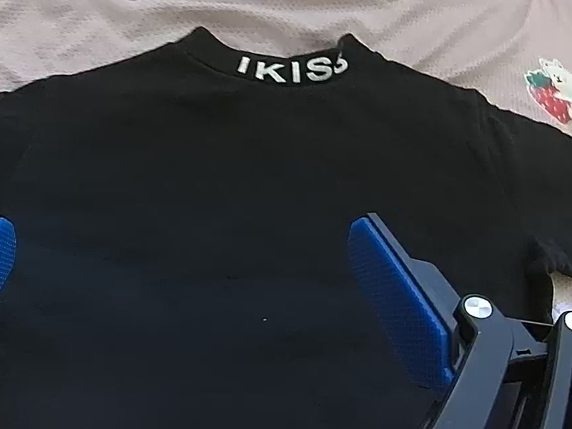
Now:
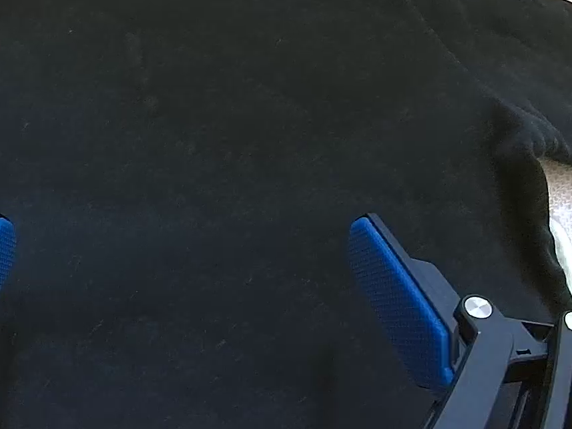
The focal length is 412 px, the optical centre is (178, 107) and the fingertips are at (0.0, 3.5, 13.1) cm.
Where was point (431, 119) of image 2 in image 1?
[493, 248]
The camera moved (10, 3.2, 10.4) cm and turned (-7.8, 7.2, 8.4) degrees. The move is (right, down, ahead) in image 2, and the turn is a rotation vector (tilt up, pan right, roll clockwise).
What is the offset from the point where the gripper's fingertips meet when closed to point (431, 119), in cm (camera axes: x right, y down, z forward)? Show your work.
In image 1: (493, 248)
Lens distortion: too large to triangulate
Depth ≈ 15.0 cm
Right of the camera ≈ 10.7 cm
Down from the camera ≈ 0.5 cm
From the fingertips = (right, down, depth) − fingertips = (10.7, 0.5, 15.0) − (0.0, 3.5, 13.1) = (10.7, -3.0, 1.9) cm
If I closed now, would that point be between the fingertips? no
